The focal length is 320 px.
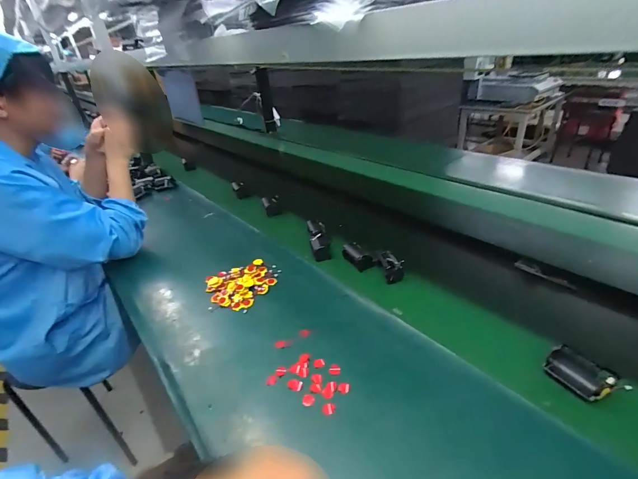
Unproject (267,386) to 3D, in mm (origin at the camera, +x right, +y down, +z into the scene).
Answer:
(-78, 225, 494)

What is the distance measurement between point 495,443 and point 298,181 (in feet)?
3.903

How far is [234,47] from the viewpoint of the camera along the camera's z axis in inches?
25.78

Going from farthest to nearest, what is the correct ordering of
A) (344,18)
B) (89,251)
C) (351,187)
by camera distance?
1. (351,187)
2. (89,251)
3. (344,18)

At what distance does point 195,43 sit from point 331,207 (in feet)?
2.519

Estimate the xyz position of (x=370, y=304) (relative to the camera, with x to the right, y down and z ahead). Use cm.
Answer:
(9.5, 11.9, 59.6)

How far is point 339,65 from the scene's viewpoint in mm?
456

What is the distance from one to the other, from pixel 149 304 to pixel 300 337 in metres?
0.364

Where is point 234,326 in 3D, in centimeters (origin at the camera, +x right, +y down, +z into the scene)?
(-15.7, 16.2, 60.3)

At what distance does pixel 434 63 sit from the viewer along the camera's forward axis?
0.358m

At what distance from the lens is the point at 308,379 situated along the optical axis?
49.3 cm

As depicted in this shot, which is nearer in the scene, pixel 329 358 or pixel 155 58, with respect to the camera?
pixel 329 358

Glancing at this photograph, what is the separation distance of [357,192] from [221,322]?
2.586 ft

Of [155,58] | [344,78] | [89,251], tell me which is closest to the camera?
[89,251]

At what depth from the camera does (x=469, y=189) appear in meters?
1.064

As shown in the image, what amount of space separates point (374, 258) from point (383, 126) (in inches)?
46.32

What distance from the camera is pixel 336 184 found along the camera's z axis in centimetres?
130.7

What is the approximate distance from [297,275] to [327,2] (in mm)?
493

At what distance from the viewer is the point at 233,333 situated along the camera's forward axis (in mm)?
586

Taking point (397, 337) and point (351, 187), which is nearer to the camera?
point (397, 337)

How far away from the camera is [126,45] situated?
1304 millimetres

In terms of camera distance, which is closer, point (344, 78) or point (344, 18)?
point (344, 18)

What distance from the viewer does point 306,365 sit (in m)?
0.516
